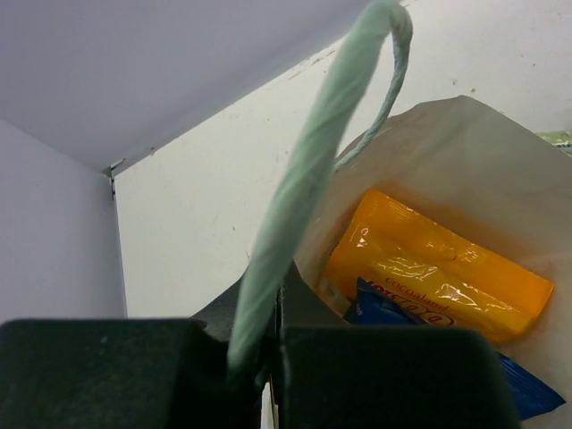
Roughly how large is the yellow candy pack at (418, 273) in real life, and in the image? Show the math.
True size ≈ 12.2 cm
Edges: (344, 234), (525, 329)
Size in pixels = √((525 - 344)² + (329 - 234)²) = 204 px
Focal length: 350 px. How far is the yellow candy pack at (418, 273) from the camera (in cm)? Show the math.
Depth = focal length · true size / size in pixels = 350 · 12.2 / 204 = 20.9 cm
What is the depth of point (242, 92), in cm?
60.1
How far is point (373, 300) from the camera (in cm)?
22.3
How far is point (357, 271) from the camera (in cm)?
23.1
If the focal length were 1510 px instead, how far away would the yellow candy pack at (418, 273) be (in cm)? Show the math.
Depth = focal length · true size / size in pixels = 1510 · 12.2 / 204 = 90.3 cm
